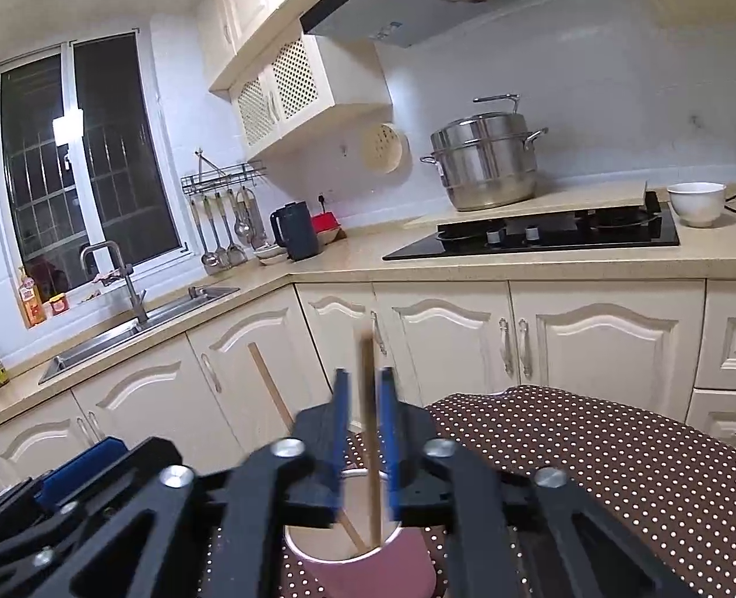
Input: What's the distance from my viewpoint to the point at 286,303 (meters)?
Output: about 1.27 metres
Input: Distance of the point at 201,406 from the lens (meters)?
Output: about 1.05 metres
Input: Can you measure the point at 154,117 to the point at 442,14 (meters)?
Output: about 1.41 metres
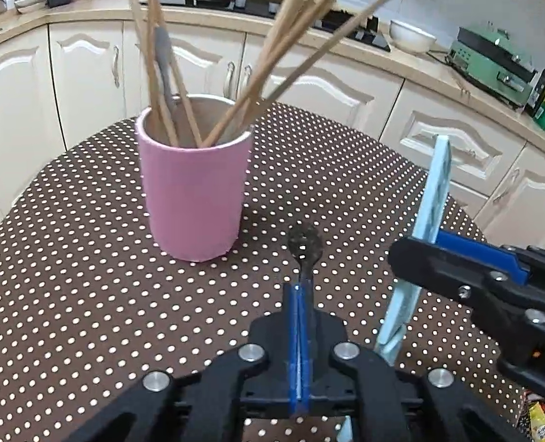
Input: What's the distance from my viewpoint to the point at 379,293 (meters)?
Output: about 0.25 metres
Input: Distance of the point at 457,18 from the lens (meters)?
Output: about 0.85 metres
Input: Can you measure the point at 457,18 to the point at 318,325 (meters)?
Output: about 1.34 metres
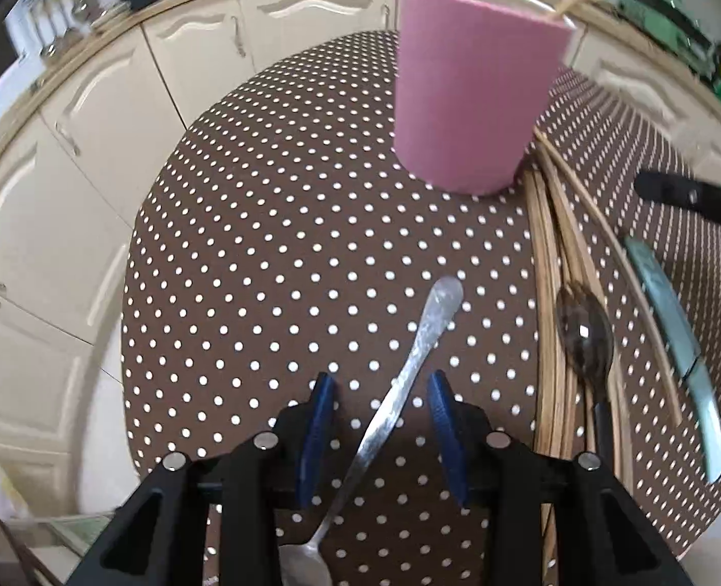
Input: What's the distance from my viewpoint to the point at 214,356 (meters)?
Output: about 0.13 metres
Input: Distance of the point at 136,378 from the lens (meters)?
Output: about 0.13 metres
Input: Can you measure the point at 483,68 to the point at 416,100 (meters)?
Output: about 0.04 metres
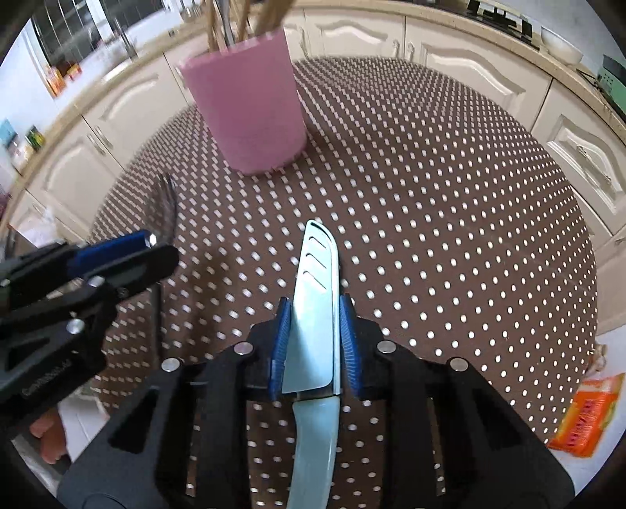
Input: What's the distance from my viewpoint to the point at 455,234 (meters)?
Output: about 0.15 metres
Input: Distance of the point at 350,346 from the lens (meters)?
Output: about 0.08 metres
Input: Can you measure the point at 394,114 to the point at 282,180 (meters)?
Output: about 0.14 metres
